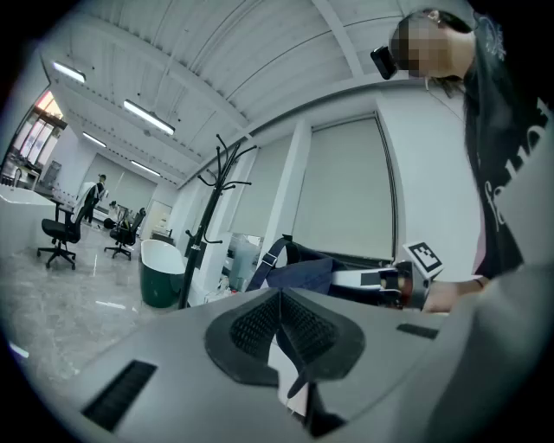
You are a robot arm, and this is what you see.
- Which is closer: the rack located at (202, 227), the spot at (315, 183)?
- The nearer one is the rack located at (202, 227).
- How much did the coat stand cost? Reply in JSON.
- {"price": null, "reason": "can't tell from the photo"}
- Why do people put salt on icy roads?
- To melt the ice
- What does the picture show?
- A fisheye view of a bright white room with a black gripper over a pale surface, a person in a dark top at the right, and a coat stand, a green tub and office chairs beyond.
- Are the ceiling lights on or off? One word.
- On
